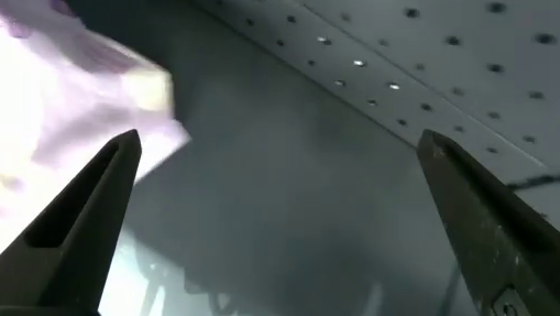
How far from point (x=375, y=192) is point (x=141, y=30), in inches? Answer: 7.2in.
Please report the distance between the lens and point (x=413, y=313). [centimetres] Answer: 22.6cm.
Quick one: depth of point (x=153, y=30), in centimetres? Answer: 22.6cm.
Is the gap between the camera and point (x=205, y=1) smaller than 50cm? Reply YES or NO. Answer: YES.
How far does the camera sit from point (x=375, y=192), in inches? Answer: 9.5in.
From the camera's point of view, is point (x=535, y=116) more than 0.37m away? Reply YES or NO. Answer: NO.
